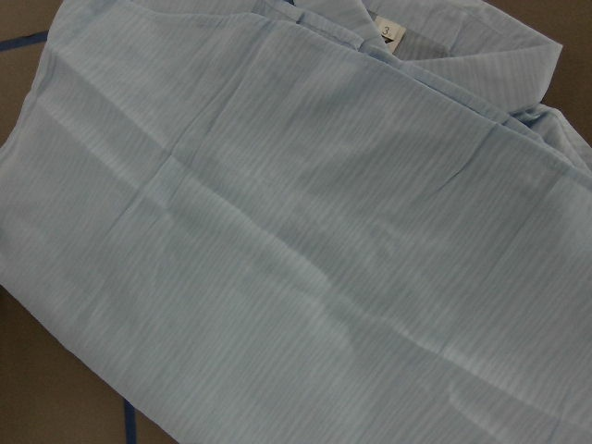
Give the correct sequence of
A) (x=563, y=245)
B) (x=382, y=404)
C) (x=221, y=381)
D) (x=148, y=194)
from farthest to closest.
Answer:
(x=148, y=194)
(x=221, y=381)
(x=382, y=404)
(x=563, y=245)

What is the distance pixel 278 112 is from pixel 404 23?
113 millimetres

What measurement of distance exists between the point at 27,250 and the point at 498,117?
40.0cm

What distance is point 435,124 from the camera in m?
0.301

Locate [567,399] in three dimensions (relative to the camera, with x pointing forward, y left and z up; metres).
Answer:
(0.279, -0.177, -0.117)

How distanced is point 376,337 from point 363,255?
5.9 cm

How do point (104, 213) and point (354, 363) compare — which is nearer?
point (354, 363)

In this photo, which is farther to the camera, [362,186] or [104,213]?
[104,213]

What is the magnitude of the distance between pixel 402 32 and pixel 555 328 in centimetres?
23.3

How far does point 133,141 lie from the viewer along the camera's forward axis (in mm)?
358

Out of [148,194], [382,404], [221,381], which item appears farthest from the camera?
[148,194]

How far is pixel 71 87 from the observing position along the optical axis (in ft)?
1.246

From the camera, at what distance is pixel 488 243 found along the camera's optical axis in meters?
0.294

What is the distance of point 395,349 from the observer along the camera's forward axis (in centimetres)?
30.2

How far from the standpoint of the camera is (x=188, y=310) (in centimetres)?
33.7

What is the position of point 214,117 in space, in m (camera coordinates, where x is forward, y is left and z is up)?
(0.341, 0.066, 0.083)

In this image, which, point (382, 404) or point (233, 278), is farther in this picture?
point (233, 278)

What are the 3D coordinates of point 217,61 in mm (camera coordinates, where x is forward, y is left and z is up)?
(345, 64, 128)

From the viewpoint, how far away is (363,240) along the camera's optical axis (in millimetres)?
311

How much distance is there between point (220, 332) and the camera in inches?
12.98

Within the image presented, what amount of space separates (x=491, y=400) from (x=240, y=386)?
177mm

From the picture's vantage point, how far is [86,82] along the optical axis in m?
0.375

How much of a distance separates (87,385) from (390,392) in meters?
0.245
